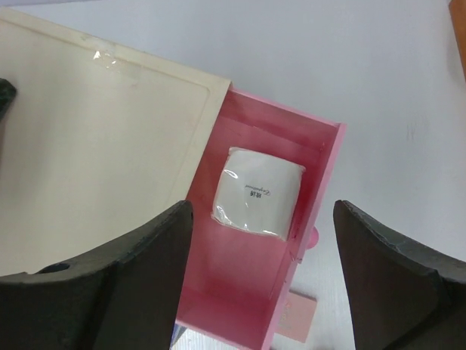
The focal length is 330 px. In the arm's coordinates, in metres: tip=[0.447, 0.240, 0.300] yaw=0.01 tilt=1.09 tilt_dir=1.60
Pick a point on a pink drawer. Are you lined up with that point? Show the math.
Pink drawer: pixel (254, 122)
Spot straight below the gripper: (267, 215)
Error right in the picture ≈ -0.011 m
Error up in the picture ≈ 0.076 m
Picture right, in the arm's axes = (cos(yaw), sin(yaw)) = (cos(0.01), sin(0.01)) = (1.000, 0.010)
Picture up, in the arm's axes = (-sin(yaw), cos(yaw)) = (-0.010, 1.000)
Move = error right · picture right + error up · picture up = -0.011 · (1.000, 0.010) + 0.076 · (-0.010, 1.000) = (-0.012, 0.076) m
Target = tip + move = (0.447, 0.240) + (-0.012, 0.076) = (0.435, 0.316) m
Length of the move = √((-0.012)² + 0.076²) = 0.077 m
Lined up (within 0.02 m)? 0.077 ≥ 0.02, so no
